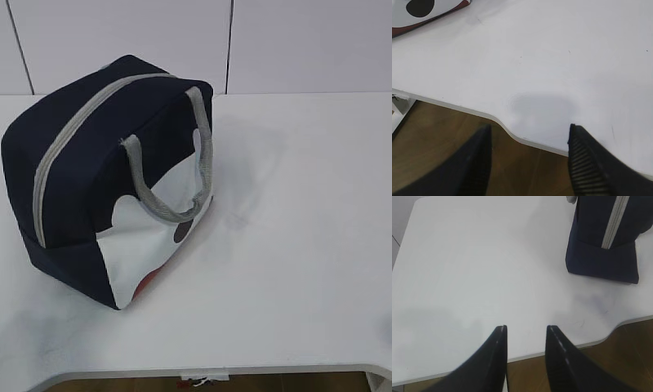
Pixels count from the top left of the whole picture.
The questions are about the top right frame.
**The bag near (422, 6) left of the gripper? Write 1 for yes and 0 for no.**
1

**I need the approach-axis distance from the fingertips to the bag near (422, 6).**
36.2 cm in the pointing direction.

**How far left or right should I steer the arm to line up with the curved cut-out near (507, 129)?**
Just about 2.9 cm to the left.

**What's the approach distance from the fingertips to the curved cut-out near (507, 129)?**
19.1 cm along the approach axis.

